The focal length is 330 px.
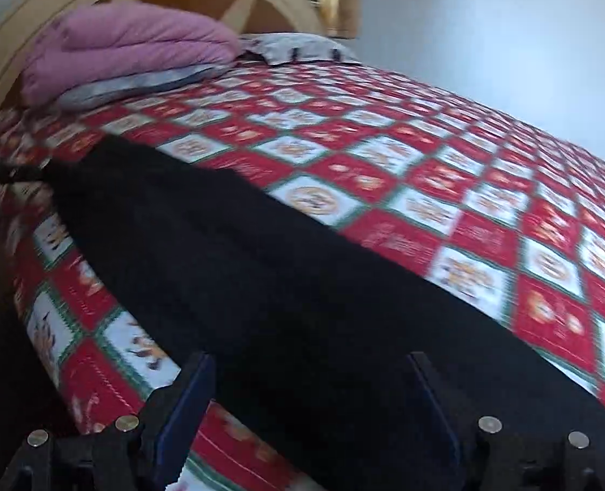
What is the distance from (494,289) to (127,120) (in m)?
0.605

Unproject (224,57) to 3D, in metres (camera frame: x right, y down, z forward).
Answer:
(-0.218, -0.533, 0.811)

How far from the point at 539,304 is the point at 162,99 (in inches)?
29.17

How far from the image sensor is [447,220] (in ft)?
1.176

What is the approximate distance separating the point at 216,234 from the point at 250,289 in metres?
0.066

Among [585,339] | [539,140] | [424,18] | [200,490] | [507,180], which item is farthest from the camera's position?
[424,18]

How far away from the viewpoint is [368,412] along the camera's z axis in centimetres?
17.1

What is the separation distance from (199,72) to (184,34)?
11.9 cm

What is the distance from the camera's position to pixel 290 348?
20.3 centimetres

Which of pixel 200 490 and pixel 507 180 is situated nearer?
pixel 200 490

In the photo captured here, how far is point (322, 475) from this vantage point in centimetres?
14.7

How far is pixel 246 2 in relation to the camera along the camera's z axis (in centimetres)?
115.7

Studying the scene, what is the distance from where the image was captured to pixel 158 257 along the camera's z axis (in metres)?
0.256

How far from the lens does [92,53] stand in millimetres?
529

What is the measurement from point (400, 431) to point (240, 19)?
1542mm

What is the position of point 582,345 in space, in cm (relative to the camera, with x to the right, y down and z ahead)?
(24.5, 8.3, 20.4)

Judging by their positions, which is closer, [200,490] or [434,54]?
[200,490]

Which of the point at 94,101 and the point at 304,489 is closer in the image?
the point at 304,489

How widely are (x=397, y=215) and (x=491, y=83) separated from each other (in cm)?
218.0

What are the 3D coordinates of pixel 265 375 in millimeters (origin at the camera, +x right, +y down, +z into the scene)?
(-23, 78, 189)

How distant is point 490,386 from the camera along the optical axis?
180 millimetres

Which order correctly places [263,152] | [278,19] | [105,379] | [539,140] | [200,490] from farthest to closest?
[278,19] → [539,140] → [263,152] → [105,379] → [200,490]

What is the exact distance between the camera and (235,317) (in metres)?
0.219
